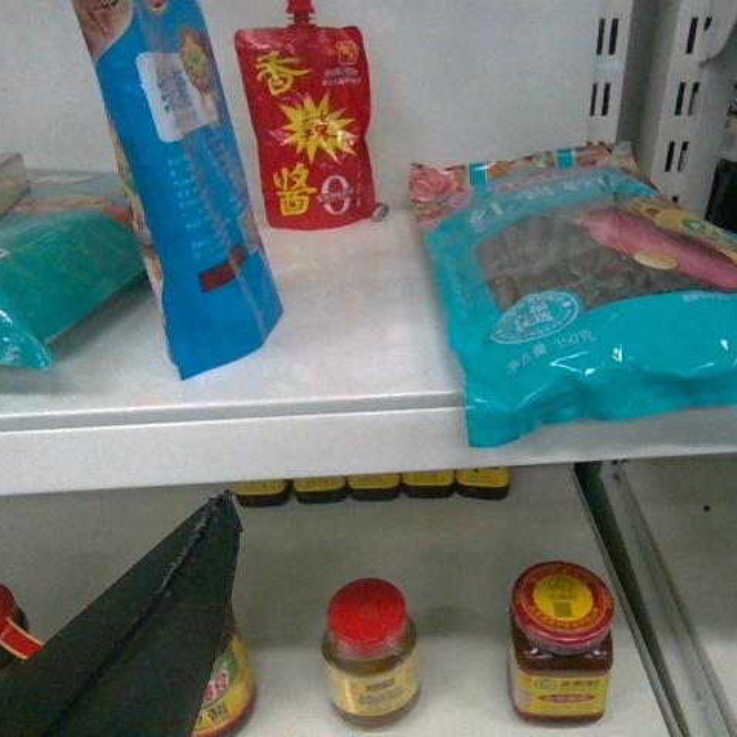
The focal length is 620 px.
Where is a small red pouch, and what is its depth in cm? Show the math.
Position in the image: (304, 69)
Edges: (254, 124), (370, 103)
Size in pixels = √((370 - 254)² + (124 - 103)²) = 118 px
Actual size ≈ 9.3 cm
Distance from the camera = focal length · actual size / size in pixels = 620 · 9.3 / 118 = 48.9 cm
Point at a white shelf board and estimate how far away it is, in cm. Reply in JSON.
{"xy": [455, 553], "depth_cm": 61.1}
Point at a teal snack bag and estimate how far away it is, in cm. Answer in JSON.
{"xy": [178, 160], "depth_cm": 25.7}
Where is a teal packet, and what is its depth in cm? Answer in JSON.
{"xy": [598, 303], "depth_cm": 27.5}
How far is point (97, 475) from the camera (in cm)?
27.3
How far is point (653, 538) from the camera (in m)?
0.624
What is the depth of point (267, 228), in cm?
52.6
